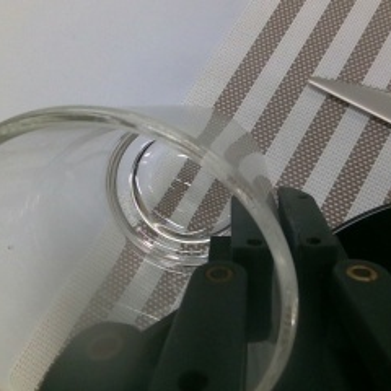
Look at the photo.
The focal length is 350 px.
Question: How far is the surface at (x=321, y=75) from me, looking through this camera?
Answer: Somewhere near 0.168m.

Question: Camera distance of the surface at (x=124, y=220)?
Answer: I'd estimate 0.165m.

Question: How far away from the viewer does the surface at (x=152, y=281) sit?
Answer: About 0.152m.

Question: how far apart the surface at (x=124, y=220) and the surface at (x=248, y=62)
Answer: They're about 0.099m apart.

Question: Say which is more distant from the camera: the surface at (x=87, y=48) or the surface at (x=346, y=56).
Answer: The surface at (x=87, y=48), I'd say.

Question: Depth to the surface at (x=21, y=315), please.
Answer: I'd say 0.162m.

